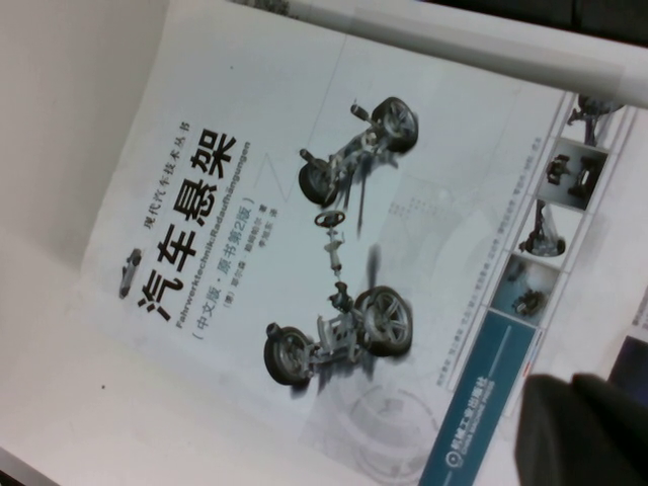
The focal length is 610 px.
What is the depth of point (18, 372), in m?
0.443
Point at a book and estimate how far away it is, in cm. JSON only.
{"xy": [351, 232], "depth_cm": 29.4}
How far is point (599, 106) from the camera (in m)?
0.256
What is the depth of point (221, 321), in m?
0.317
